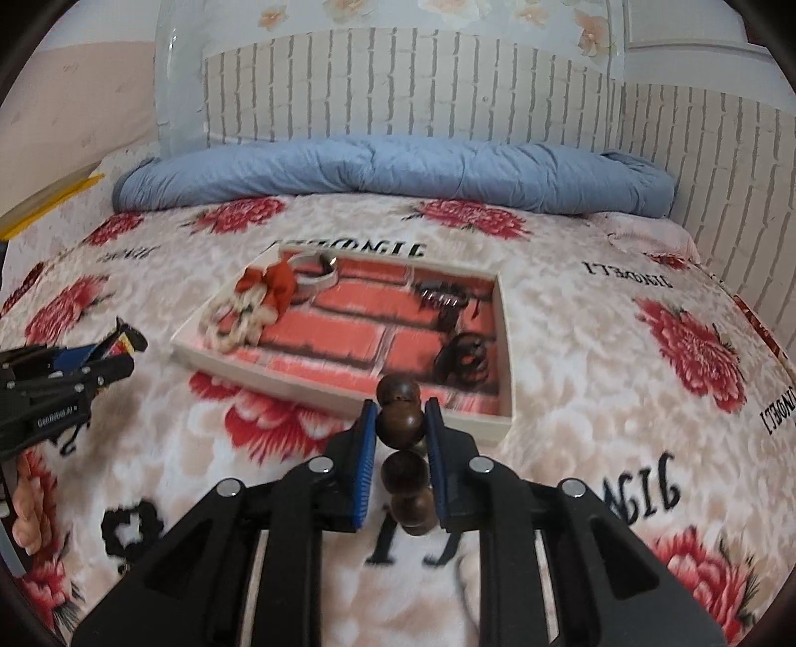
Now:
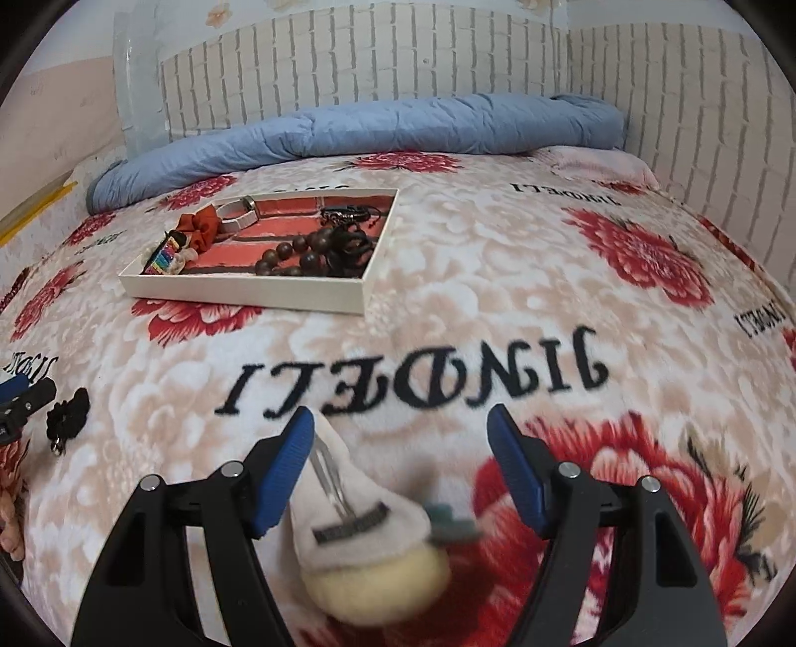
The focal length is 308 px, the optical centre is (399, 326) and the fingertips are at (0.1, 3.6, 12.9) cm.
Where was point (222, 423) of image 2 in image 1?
[378, 574]
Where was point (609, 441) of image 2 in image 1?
[676, 550]
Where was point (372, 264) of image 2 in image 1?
[508, 389]
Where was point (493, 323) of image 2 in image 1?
[606, 455]
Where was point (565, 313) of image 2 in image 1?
[653, 438]
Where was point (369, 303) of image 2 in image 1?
[506, 434]
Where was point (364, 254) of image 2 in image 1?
[481, 362]
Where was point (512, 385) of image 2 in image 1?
[623, 515]
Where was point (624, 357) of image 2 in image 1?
[690, 478]
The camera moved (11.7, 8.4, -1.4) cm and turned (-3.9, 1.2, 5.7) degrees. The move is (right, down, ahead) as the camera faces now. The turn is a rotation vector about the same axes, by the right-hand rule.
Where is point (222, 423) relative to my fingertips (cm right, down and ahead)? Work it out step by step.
Match in image 1: (378, 574)
Lens distortion: too large to triangulate
Estimated depth: about 17.1 cm
Right of the camera: about -11.7 cm
Down from the camera: about 6.4 cm
Offset = (right, down, depth) - fingertips = (-11.7, 6.4, 17.1) - (0.1, 3.6, 12.9) = (-11.8, 2.8, 4.2) cm
Would the fingertips close on that exact spot? no
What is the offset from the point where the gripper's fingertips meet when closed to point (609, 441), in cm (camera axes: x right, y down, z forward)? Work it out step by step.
Match in image 1: (676, 550)
Lens distortion: too large to triangulate
Estimated depth: about 14.9 cm
Right of the camera: about 13.2 cm
Down from the camera: about 7.2 cm
Offset = (right, down, depth) - fingertips = (13.2, 7.2, 14.9) - (0.1, 3.6, 12.9) = (13.1, 3.6, 2.0) cm
Would the fingertips close on that exact spot? no
